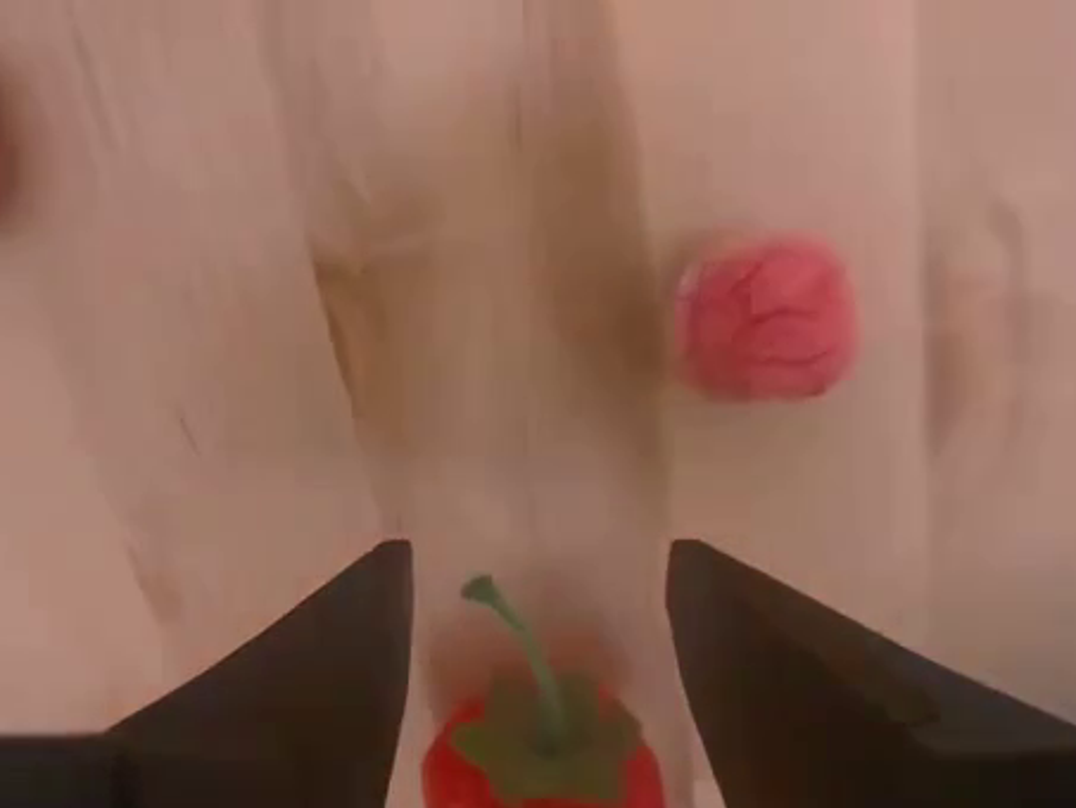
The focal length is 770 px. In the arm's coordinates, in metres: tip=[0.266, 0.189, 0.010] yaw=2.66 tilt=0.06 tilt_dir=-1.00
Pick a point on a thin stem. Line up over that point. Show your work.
Thin stem: pixel (480, 592)
Spot straight below the gripper: (548, 501)
Offset right in the picture ≈ -0.011 m
Offset up in the picture ≈ -0.017 m
Picture right, in the arm's axes = (cos(yaw), sin(yaw)) = (cos(2.66), sin(2.66)) = (-0.886, 0.463)
Picture up, in the arm's axes = (-sin(yaw), cos(yaw)) = (-0.463, -0.886)
Move = offset right × picture right + offset up × picture up = -0.011 × (-0.886, 0.463) + (-0.017) × (-0.463, -0.886) = (0.018, 0.010) m
Target = tip + move = (0.266, 0.189) + (0.018, 0.010) = (0.284, 0.199) m
Length of the move = √(0.018² + 0.010²) = 0.021 m
Lined up already (within 0.02 m)? 0.021 ≥ 0.02, so no
